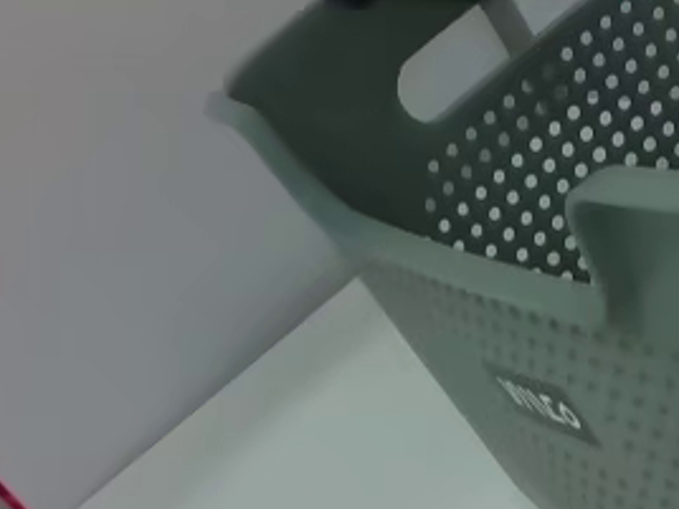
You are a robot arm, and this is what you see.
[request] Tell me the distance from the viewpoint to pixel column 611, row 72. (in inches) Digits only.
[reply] 23.9
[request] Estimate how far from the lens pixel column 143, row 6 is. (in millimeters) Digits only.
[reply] 827
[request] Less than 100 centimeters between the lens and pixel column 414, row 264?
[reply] Yes
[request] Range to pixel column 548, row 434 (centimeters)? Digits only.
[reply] 44.0
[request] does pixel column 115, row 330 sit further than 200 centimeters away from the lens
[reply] No
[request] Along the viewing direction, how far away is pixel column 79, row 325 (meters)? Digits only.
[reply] 0.849
